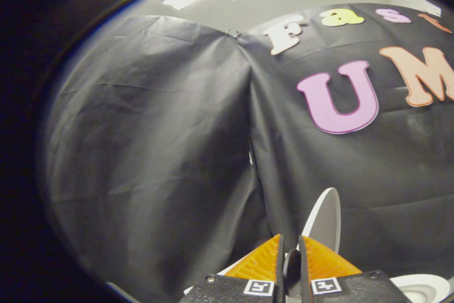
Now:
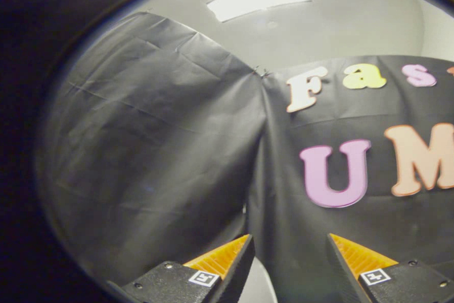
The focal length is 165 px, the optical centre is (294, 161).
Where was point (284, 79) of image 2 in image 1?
[259, 32]
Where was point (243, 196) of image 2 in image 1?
[246, 145]
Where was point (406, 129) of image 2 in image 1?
[398, 49]
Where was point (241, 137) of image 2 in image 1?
[229, 84]
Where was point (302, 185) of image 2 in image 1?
[308, 117]
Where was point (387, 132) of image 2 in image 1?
[381, 52]
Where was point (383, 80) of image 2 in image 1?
[361, 18]
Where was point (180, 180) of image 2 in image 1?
[171, 138]
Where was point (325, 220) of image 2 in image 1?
[343, 149]
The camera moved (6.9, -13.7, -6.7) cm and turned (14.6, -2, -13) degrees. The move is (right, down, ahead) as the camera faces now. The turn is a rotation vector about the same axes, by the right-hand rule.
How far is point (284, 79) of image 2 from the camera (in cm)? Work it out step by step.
Match in image 1: (259, 32)
Lens distortion: too large to triangulate
Depth by eye ≈ 110.0 cm
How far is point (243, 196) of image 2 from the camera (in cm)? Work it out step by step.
Match in image 1: (246, 145)
Lens distortion: too large to triangulate
Depth by eye ≈ 71.9 cm
